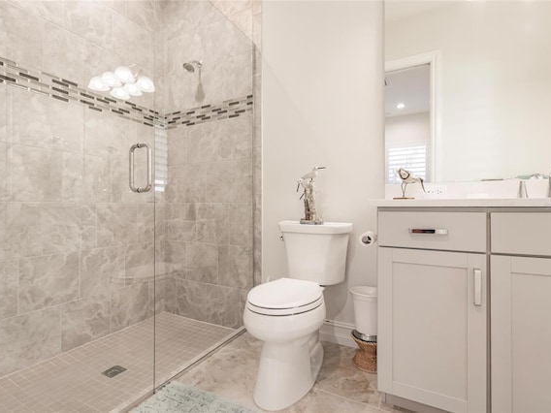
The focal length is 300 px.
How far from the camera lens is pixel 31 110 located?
162 cm

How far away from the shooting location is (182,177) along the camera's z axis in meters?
1.92

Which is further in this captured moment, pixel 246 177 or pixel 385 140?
pixel 246 177

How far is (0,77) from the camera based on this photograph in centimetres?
150

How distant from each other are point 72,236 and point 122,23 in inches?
59.2

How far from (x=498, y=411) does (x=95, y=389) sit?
164cm

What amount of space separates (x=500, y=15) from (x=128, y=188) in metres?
2.36

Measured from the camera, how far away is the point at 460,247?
1.12 metres

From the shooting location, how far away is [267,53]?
217 cm

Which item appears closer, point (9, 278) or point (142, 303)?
point (9, 278)

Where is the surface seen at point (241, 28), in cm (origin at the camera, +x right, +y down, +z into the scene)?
(-26, -133, 226)

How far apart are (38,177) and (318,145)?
166 cm

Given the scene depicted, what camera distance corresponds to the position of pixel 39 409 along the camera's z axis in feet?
4.17

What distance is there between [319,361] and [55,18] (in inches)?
96.7

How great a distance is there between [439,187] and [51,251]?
7.31ft

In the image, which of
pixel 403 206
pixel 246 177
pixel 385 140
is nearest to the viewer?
pixel 403 206

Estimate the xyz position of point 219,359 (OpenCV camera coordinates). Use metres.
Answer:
(-0.32, 0.87, 1.72)

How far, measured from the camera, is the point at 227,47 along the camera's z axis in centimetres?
213

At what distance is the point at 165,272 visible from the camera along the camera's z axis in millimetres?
1861

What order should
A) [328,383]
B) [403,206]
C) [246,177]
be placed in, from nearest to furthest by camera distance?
[403,206], [328,383], [246,177]

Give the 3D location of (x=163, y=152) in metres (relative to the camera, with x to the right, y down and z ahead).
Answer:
(-0.68, -0.33, 1.83)

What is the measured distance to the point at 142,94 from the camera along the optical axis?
209cm

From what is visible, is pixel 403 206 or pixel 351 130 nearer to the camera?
pixel 403 206
